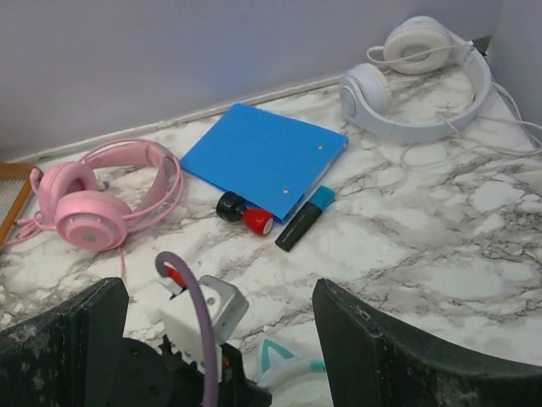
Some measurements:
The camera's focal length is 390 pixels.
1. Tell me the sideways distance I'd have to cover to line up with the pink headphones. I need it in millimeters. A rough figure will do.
180 mm left, approximately.
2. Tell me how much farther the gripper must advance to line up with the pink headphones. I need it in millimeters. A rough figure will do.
280 mm from the fingertips.
